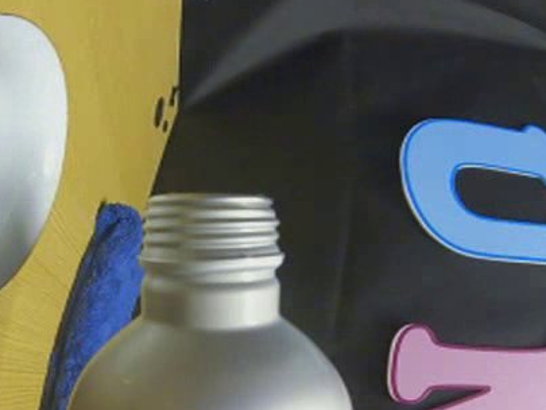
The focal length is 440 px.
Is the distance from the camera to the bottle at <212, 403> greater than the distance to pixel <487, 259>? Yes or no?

no

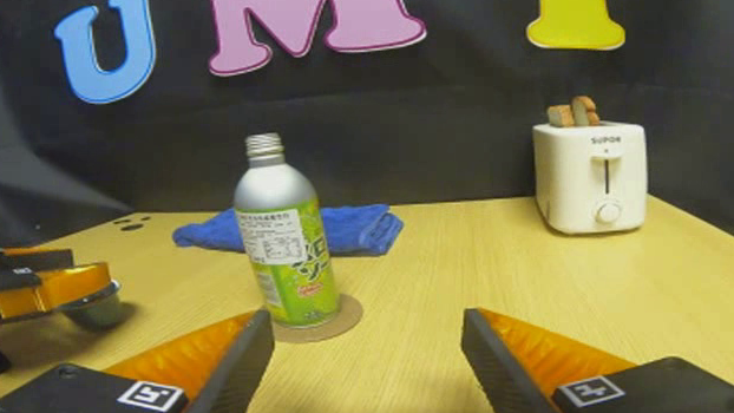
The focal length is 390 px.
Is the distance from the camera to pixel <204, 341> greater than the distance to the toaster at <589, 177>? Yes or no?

no

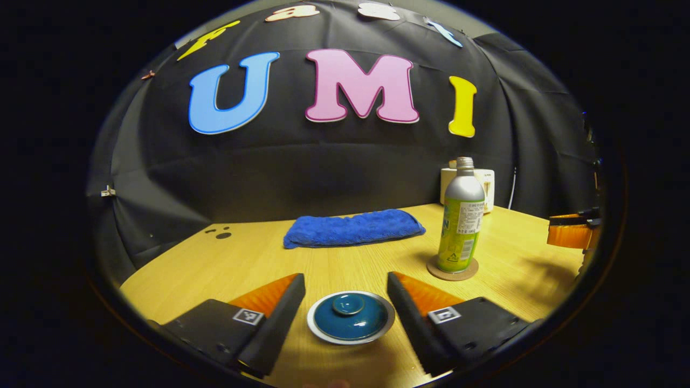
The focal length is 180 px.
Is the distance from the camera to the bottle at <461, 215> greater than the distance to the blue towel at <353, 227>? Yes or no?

no

